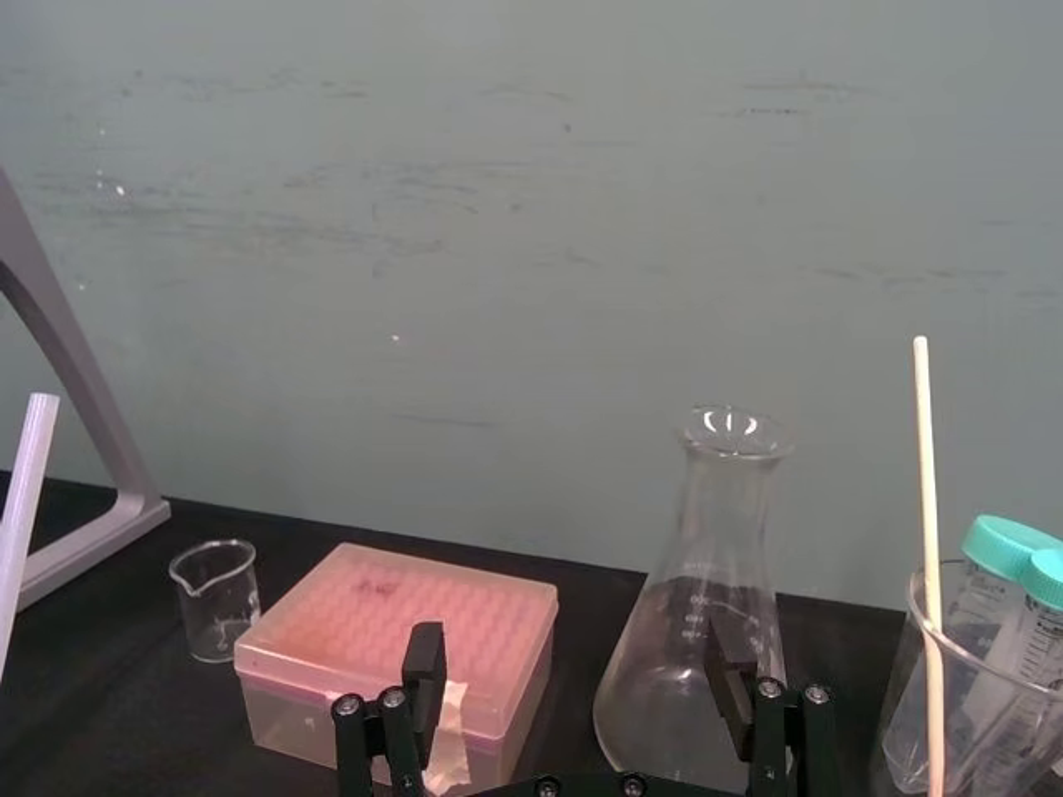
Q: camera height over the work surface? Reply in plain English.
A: It's 23.7 cm up.
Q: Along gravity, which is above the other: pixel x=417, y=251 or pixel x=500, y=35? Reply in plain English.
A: Pixel x=500, y=35 is higher.
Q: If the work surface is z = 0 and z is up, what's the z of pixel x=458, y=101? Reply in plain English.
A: Its height is 28.6 cm.
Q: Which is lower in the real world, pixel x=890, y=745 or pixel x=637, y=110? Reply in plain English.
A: It's pixel x=890, y=745.
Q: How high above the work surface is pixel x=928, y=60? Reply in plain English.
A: It's 31.5 cm up.
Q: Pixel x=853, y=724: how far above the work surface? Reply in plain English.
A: Its height is 0.0 cm.
